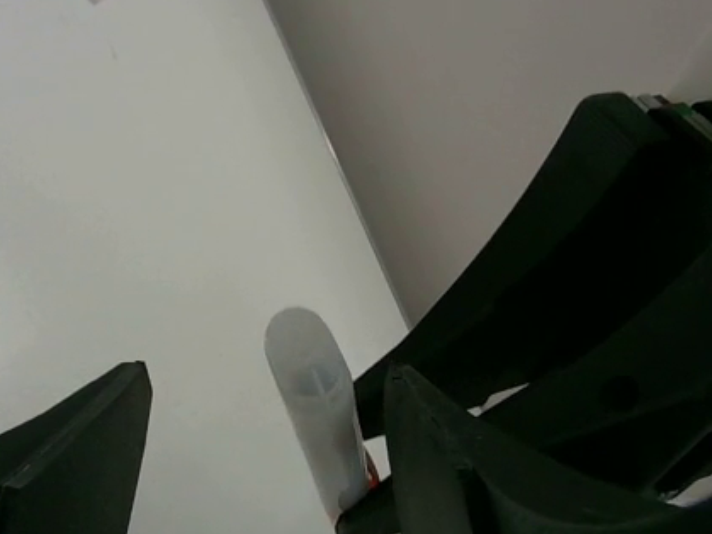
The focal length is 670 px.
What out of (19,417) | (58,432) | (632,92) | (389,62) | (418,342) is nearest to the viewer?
(58,432)

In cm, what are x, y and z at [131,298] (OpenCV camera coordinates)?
(-15.5, 2.2, 44.8)

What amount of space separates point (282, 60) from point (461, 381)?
606mm

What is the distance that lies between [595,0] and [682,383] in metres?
0.643

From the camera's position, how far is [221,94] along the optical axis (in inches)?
24.13

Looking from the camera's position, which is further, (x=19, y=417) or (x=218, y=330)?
(x=218, y=330)

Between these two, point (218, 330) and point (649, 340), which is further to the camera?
point (218, 330)

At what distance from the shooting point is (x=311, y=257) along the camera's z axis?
664mm

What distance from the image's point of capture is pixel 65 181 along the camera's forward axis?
42.8 cm

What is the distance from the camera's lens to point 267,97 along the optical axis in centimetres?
68.1

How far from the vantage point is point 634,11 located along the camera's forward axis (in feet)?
2.245

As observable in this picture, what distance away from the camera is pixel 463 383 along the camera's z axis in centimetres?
19.8

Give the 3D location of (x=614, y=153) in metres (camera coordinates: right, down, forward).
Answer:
(0.059, -0.026, 0.160)

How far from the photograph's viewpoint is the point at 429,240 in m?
0.854

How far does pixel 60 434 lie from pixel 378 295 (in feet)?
2.212

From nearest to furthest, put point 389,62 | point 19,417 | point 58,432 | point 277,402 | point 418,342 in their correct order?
point 58,432 < point 418,342 < point 19,417 < point 277,402 < point 389,62

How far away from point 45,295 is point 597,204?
0.335 meters

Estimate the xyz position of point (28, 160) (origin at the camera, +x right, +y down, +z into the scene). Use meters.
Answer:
(-0.208, -0.068, 0.407)

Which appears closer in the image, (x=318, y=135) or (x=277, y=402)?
(x=277, y=402)

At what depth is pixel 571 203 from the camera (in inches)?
6.63

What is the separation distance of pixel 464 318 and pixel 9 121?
0.348 meters

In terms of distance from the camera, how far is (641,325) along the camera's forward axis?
150 mm

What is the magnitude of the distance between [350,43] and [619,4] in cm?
28.6
